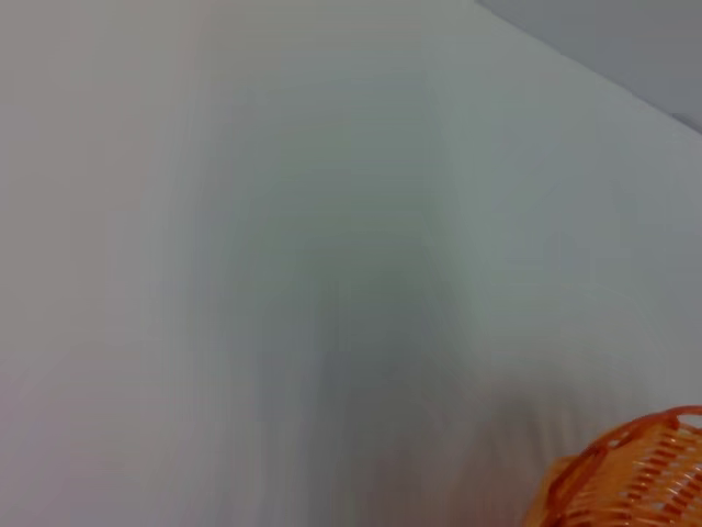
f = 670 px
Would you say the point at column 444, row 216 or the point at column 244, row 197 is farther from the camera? the point at column 444, row 216
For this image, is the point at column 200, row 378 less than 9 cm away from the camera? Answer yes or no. no
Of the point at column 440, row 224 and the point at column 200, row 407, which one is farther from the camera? the point at column 440, row 224
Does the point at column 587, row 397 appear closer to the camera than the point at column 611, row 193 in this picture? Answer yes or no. yes
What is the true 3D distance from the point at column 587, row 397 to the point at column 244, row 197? about 19.5 cm
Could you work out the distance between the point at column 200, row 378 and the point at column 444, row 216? about 14.6 cm
